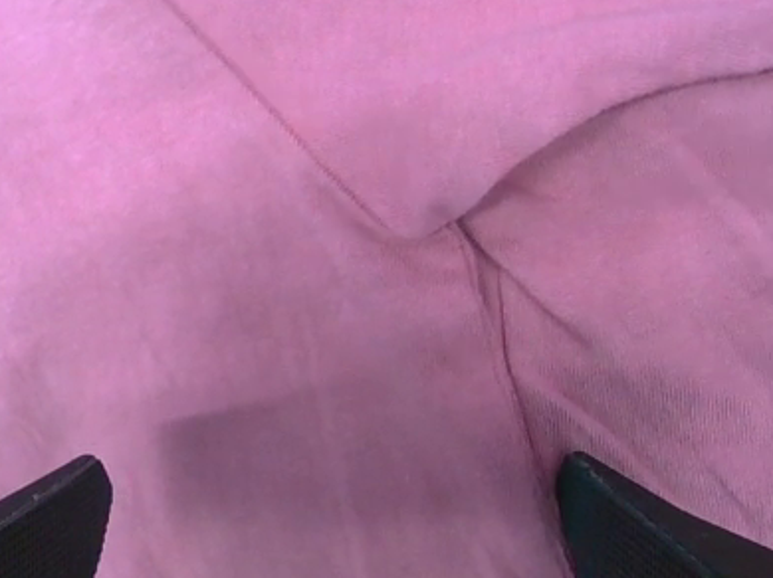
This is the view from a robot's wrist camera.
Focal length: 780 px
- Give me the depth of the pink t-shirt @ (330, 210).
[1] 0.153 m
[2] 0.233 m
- 1
